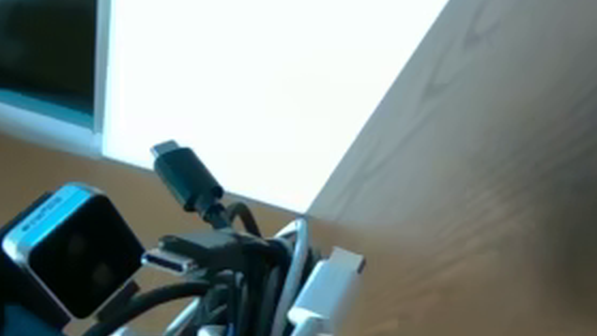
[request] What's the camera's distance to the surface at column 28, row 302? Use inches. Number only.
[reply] 10.1
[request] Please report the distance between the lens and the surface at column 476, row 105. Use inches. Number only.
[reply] 22.3
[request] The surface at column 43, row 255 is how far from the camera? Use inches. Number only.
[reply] 10.2
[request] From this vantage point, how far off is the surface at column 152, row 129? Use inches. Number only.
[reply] 41.2
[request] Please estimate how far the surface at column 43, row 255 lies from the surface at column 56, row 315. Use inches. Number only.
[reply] 1.0
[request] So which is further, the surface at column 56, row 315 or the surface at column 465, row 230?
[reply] surface at column 465, row 230
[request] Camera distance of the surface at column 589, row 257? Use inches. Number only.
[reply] 13.7
